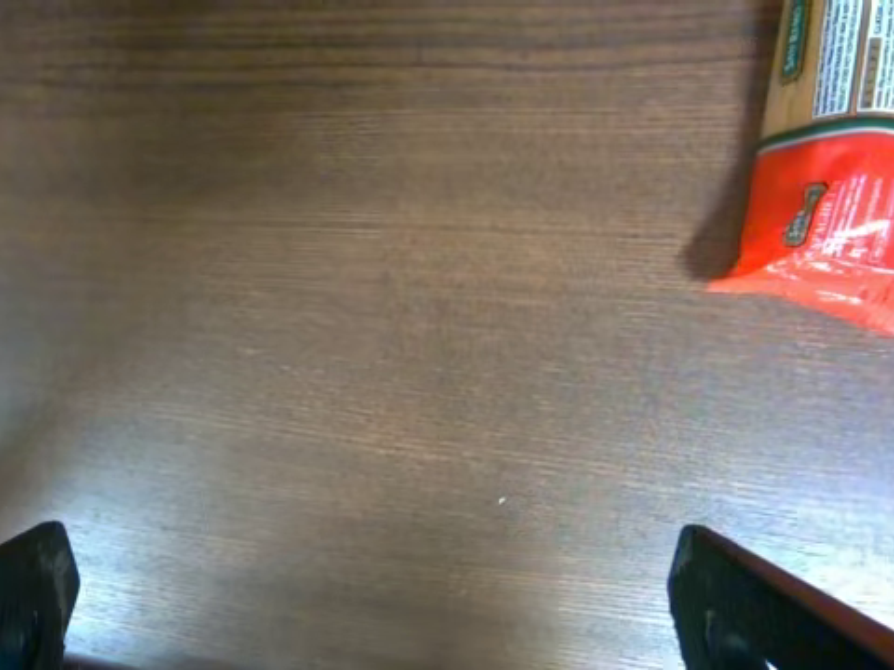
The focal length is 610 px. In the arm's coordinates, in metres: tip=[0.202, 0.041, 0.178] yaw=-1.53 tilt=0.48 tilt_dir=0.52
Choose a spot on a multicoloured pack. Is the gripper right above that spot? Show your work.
Multicoloured pack: pixel (857, 244)
Spot straight below the gripper: (472, 408)
Offset right in the image ~ 0.137 m
Offset up in the image ~ 0.067 m
Image right, in the arm's axes = (cos(yaw), sin(yaw)) = (cos(-1.53), sin(-1.53)) = (0.041, -0.999)
Image up, in the arm's axes = (-sin(yaw), cos(yaw)) = (0.999, 0.041)
Move = offset right * image right + offset up * image up = 0.137 * (0.041, -0.999) + 0.067 * (0.999, 0.041) = (0.073, -0.134) m
Target = tip + move = (0.202, 0.041) + (0.073, -0.134) = (0.275, -0.093) m
Length of the move = sqrt(0.073**2 + (-0.134)**2) = 0.153 m
Lined up (within 0.02 m)? 0.153 >= 0.02, so no
